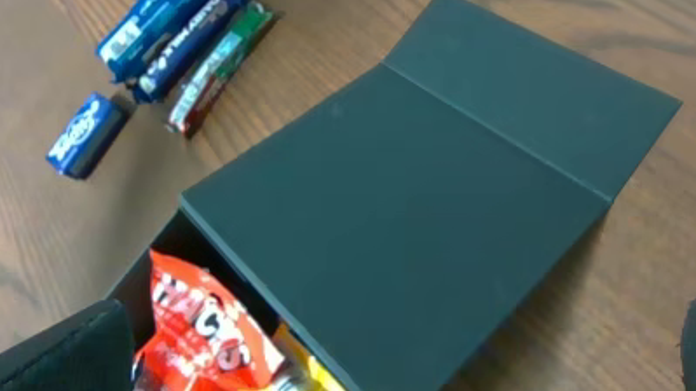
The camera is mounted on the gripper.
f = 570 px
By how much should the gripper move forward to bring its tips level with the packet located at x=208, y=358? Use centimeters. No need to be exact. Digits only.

18

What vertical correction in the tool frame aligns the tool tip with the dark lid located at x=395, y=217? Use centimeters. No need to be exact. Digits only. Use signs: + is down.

12

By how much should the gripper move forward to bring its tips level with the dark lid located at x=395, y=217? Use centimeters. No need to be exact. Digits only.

22

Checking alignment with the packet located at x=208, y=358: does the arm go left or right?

left

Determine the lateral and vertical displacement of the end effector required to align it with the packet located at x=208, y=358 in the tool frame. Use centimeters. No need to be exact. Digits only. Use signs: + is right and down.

-12, 20

